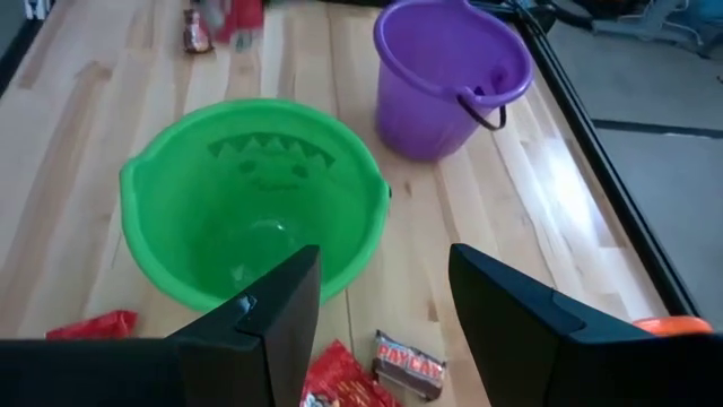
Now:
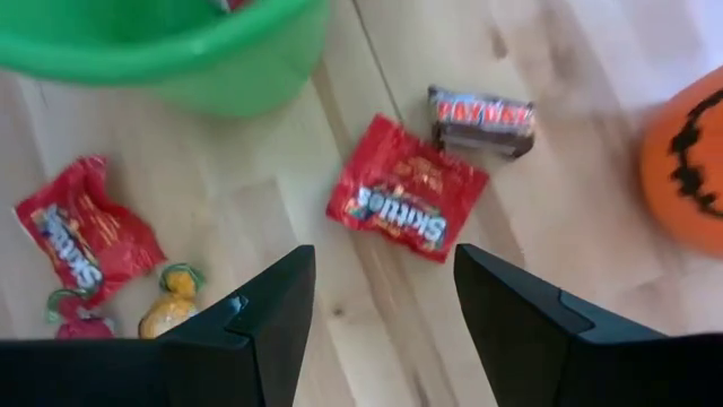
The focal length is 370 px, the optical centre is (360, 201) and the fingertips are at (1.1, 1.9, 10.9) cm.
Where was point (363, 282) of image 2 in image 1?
out of view
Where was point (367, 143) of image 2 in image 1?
[322, 361]
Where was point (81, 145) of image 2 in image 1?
[121, 300]
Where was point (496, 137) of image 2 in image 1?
[415, 381]
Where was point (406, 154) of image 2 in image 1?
[348, 377]
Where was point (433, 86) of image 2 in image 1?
[379, 331]
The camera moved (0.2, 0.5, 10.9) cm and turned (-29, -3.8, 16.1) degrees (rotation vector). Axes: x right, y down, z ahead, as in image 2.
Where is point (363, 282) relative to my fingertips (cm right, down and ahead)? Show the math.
Match in image 1: out of view, so can't triangulate
Depth ≈ 22.9 cm
Right of the camera = (x - centre x) * depth / focal length = (363 - 360) * 22.9 / 370 = 0.2 cm
Down from the camera = (y - centre y) * depth / focal length = (282 - 201) * 22.9 / 370 = 5.0 cm
From the fingertips = (right, down, depth) - fingertips = (0.2, 5.0, 22.9) - (1.1, 1.9, 10.9) = (-0.9, 3.1, 12.0) cm
Between the fingers? no
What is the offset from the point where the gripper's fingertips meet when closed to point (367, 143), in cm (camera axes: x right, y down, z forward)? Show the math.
Match in image 1: (322, 361)
Lens distortion: small, but the point shifts too little to triangulate reliably
Depth ≈ 23.0 cm
Right of the camera = (x - centre x) * depth / focal length = (367 - 360) * 23.0 / 370 = 0.4 cm
Down from the camera = (y - centre y) * depth / focal length = (143 - 201) * 23.0 / 370 = -3.6 cm
From the fingertips = (right, down, depth) - fingertips = (0.4, -3.6, 23.0) - (1.1, 1.9, 10.9) = (-0.7, -5.5, 12.1) cm
Between the fingers? no
